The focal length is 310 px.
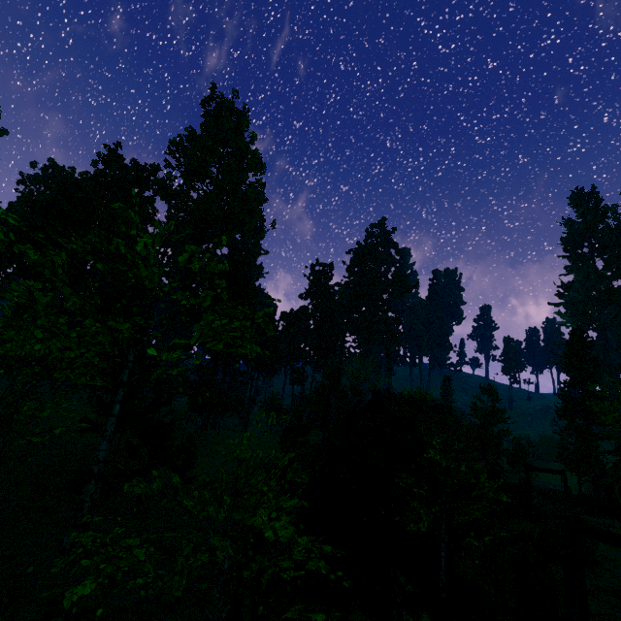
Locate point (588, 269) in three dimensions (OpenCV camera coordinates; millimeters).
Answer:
(65917, -9778, 73625)

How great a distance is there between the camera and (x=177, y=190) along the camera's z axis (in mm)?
44031

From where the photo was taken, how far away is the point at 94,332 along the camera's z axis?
10.8m

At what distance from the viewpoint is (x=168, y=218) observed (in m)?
41.5

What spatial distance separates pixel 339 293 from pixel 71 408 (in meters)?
56.6

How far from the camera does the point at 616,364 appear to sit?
6625cm

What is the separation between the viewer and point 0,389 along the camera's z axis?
35.2 m

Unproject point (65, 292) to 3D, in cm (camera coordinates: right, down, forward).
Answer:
(-917, -67, 1162)

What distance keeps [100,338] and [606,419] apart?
45.9 metres

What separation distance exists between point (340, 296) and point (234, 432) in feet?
119

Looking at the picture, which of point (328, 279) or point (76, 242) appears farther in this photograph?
point (328, 279)

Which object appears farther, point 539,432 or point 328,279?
point 539,432

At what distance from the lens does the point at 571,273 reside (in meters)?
77.8

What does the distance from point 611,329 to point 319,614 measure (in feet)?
325

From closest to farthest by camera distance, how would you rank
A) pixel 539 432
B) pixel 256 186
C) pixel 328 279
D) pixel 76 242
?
1. pixel 76 242
2. pixel 256 186
3. pixel 328 279
4. pixel 539 432

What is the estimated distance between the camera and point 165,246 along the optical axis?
6662cm

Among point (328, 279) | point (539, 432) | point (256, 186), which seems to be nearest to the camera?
point (256, 186)

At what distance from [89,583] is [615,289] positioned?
96.9 meters

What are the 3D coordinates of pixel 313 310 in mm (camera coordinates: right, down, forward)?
(768, -110, 70188)

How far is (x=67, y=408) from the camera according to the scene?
33312mm

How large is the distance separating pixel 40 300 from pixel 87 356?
11.2m

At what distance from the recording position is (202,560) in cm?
585
